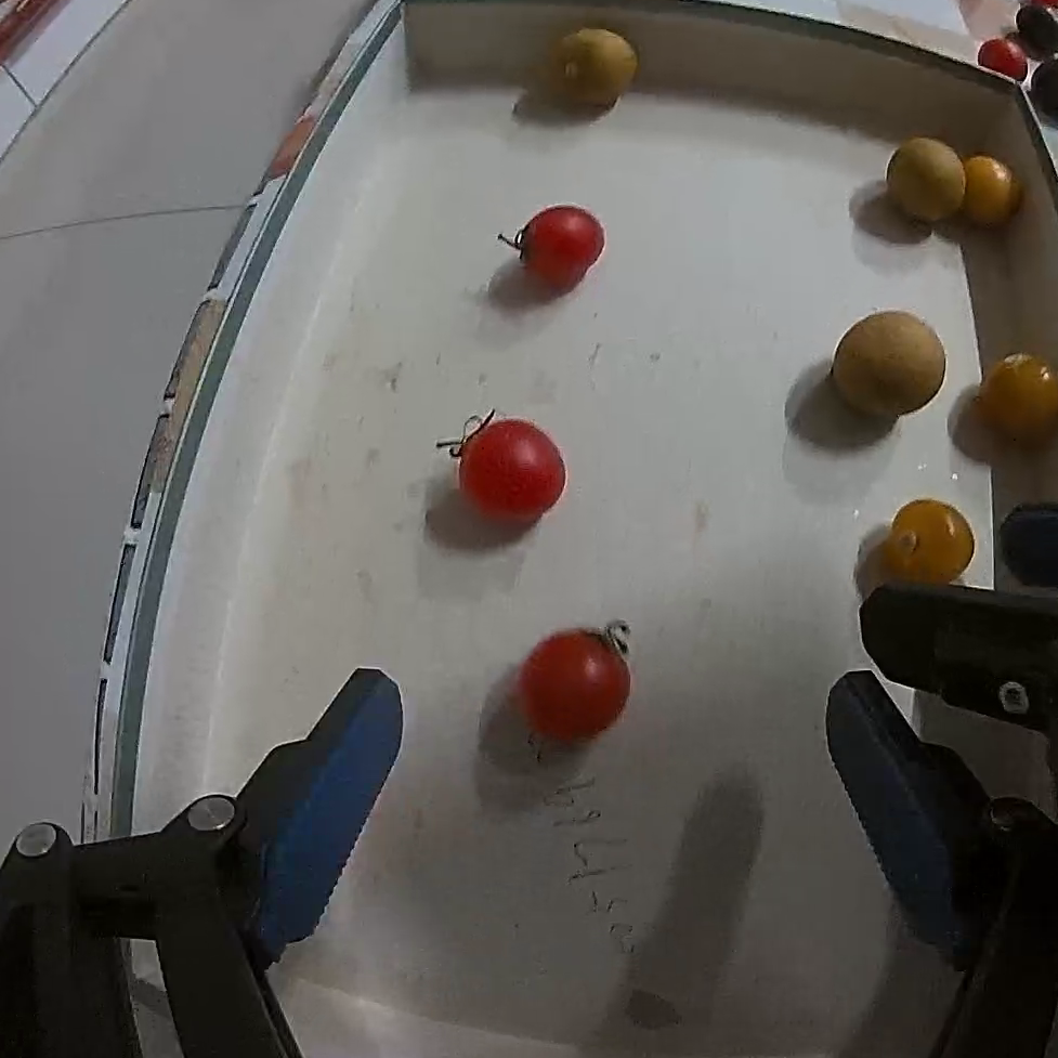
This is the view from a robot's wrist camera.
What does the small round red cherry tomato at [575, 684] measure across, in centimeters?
About 2.3 centimeters.
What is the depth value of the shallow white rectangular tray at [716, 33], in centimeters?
About 17.3 centimeters.
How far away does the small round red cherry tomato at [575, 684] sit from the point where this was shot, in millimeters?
About 123 millimeters.
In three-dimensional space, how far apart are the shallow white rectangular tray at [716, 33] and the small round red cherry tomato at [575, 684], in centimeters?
About 19.4 centimeters.
